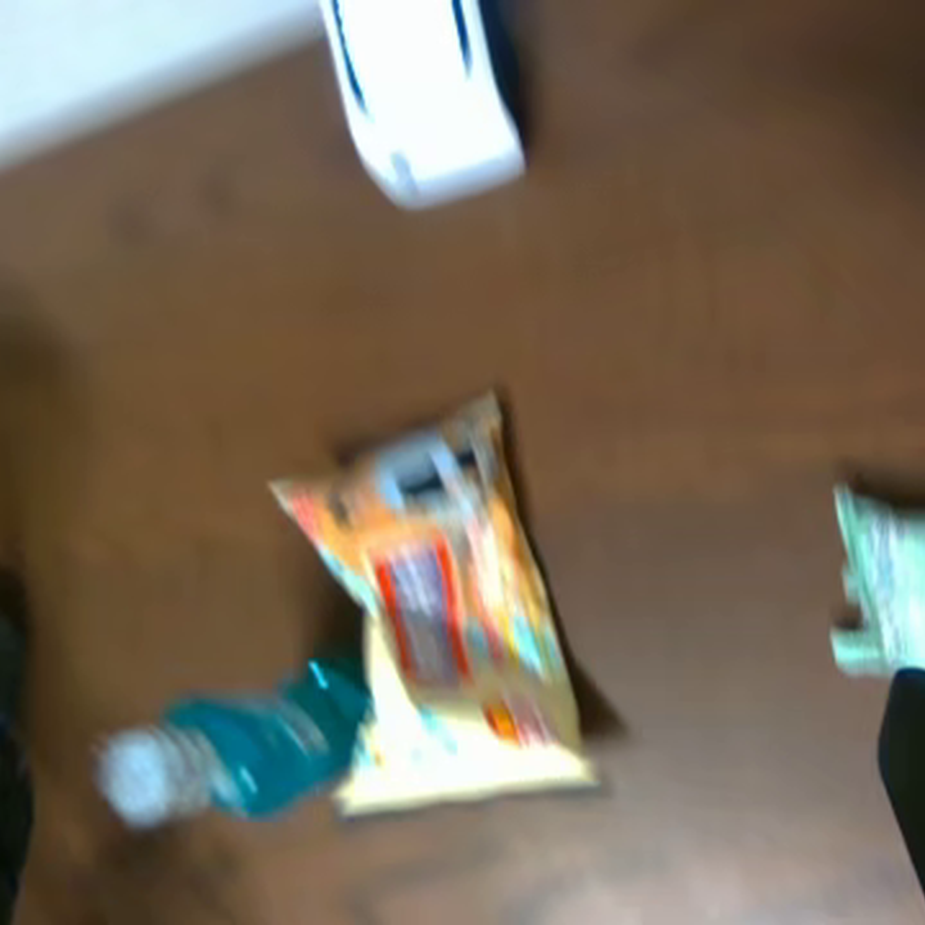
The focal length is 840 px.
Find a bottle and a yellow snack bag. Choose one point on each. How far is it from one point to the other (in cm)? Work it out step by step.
Bottle: at (240, 754), depth ≈ 37.5 cm
Yellow snack bag: at (412, 525), depth ≈ 44.4 cm
Gap in the image plane ≈ 12.4 cm
Depth gap = 44.4 − 37.5 = 6.9 cm
Distance = √(gap in the image plane² + depth gap²) = √(12.4² + 6.9²) = 14.2 cm
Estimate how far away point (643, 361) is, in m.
0.458
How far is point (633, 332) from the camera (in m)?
0.462
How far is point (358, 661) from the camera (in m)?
0.490
